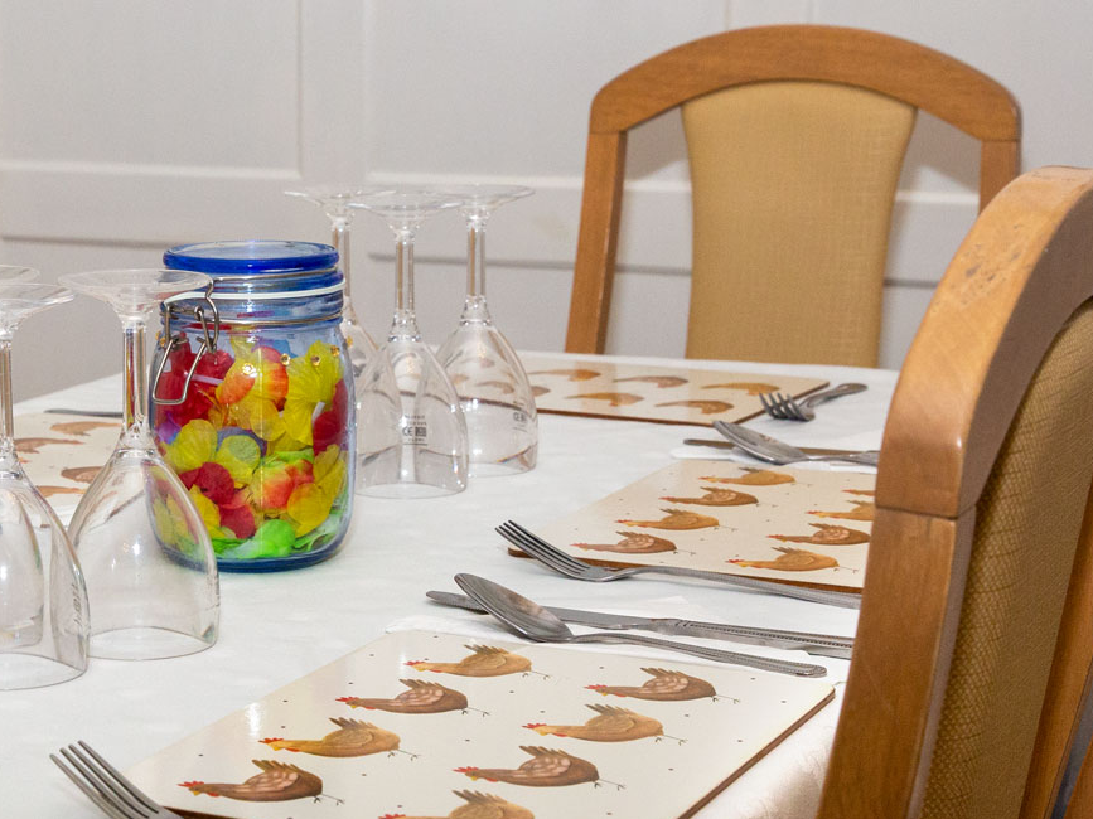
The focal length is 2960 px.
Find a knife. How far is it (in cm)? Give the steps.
Location: (687, 625)
Edges: (426, 592), (852, 650)
Apparent size = √((852 − 426)² + (650 − 592)²) = 430 px
Physical size ≈ 17.3 cm
Distance from the camera = focal length × physical size / apparent size = 2960 × 17.3 / 430 = 119.1 cm
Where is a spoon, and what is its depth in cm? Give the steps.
Location: (564, 633)
Edges: (463, 590), (821, 677)
Apparent size = √((821 − 463)² + (677 − 590)²) = 368 px
Physical size ≈ 15.2 cm
Distance from the camera = focal length × physical size / apparent size = 2960 × 15.2 / 368 = 122.3 cm
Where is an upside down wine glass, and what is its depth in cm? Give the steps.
Location: (3, 546)
Edges: (3, 686), (8, 289)
Apparent size = √((8 − 3)² + (686 − 289)²) = 397 px
Physical size ≈ 15.6 cm
Distance from the camera = focal length × physical size / apparent size = 2960 × 15.6 / 397 = 116.3 cm
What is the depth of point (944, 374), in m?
0.816
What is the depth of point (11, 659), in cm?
118.5
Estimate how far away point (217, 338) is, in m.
1.266
